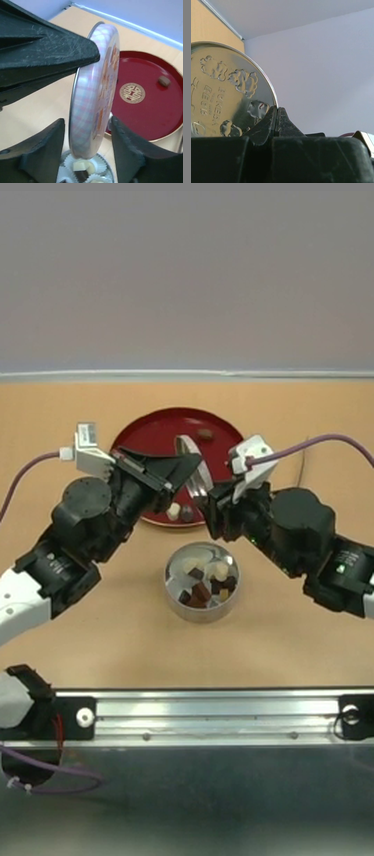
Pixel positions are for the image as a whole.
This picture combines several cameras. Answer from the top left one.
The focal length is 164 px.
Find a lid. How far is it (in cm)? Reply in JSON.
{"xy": [92, 91], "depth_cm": 11.5}
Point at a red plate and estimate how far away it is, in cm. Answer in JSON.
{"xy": [175, 107], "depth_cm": 43.2}
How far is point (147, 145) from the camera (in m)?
0.083
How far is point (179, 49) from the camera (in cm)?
56.1
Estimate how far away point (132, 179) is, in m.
0.070
